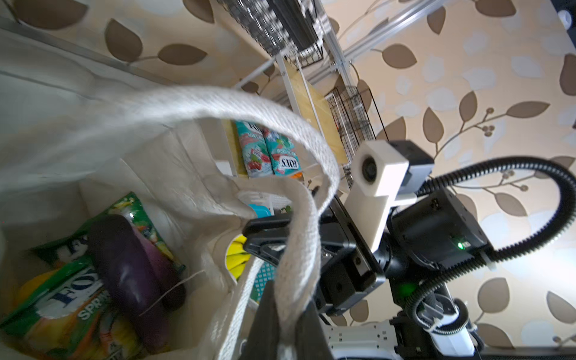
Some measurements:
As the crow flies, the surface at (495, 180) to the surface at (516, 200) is 7.3 centimetres.
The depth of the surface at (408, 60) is 68.0 centimetres.
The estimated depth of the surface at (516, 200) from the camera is 58.1 centimetres.
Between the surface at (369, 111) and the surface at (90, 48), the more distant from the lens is the surface at (369, 111).
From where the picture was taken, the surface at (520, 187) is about 57.6 centimetres away.
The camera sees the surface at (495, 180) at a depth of 60.0 centimetres.
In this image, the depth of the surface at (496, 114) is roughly 59.2 centimetres.
